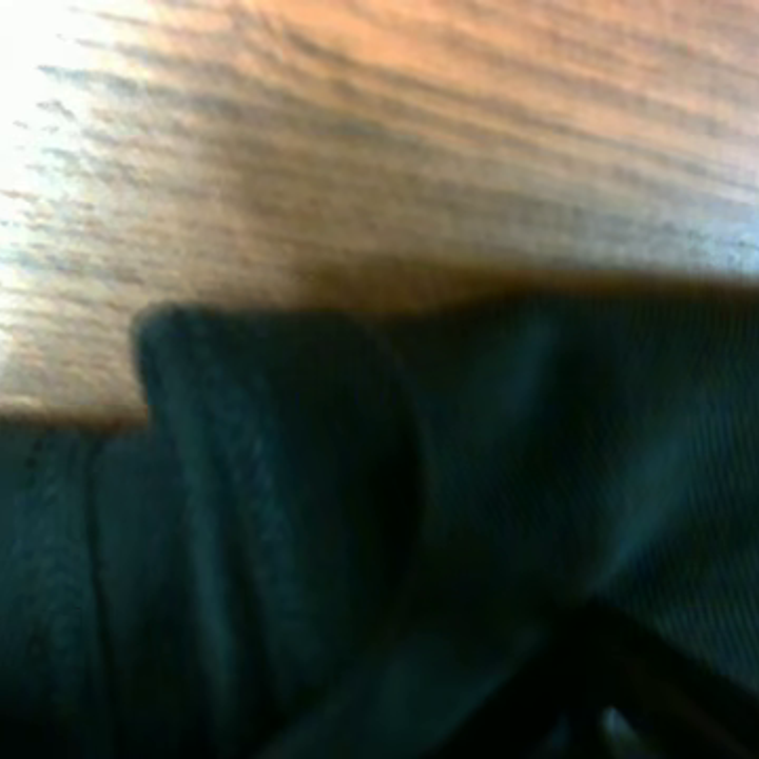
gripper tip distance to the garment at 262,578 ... 0.023 meters.
